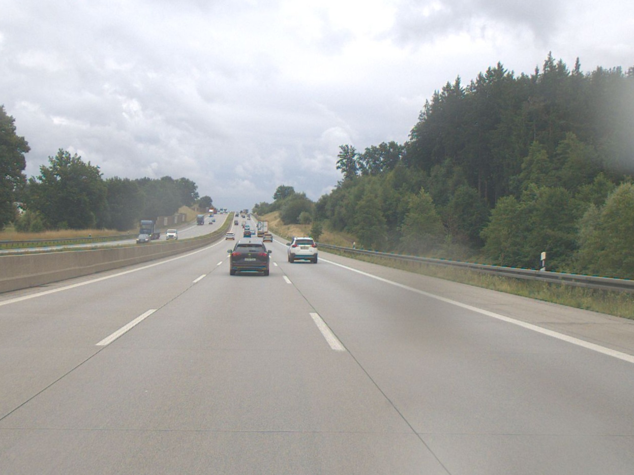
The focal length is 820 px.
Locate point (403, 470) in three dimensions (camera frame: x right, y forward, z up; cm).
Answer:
(58, 557, -150)

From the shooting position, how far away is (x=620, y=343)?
13.4 m

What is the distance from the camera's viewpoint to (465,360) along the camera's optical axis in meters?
11.0

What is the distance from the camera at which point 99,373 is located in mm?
9341

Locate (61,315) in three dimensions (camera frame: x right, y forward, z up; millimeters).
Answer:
(-5109, 16151, -1489)

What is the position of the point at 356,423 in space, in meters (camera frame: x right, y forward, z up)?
(0.33, 7.07, -1.52)

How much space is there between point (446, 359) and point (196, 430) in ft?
16.8

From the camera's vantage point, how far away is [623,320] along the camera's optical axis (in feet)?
56.9

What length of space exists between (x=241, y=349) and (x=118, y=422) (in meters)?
4.90

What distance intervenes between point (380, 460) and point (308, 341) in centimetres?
678

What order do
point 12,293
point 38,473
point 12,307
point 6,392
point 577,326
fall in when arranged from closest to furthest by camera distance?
point 38,473
point 6,392
point 577,326
point 12,307
point 12,293

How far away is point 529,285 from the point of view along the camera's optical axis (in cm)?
2696

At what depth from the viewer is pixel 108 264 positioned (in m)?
39.3

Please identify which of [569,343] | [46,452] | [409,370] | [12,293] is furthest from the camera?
[12,293]

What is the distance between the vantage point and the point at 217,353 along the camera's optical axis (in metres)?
11.3

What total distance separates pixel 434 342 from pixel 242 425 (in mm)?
6595

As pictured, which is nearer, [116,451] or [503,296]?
[116,451]

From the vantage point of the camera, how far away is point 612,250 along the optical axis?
2189 inches

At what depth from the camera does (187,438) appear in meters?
6.46

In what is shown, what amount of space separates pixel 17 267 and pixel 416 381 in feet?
59.4

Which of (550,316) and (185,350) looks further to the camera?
(550,316)

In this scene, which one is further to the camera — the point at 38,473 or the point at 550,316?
the point at 550,316

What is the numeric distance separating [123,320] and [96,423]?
8.89 m
